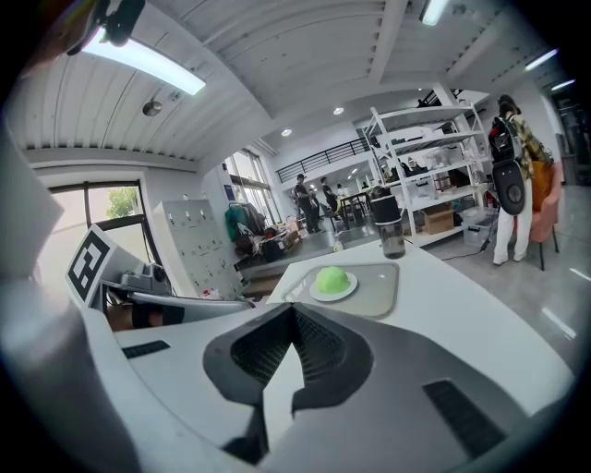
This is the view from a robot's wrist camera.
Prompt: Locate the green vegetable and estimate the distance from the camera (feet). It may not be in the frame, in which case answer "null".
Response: <331, 278>, 1.3 feet

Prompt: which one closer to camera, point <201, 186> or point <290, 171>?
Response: point <201, 186>

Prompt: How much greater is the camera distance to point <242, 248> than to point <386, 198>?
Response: 8.3 feet

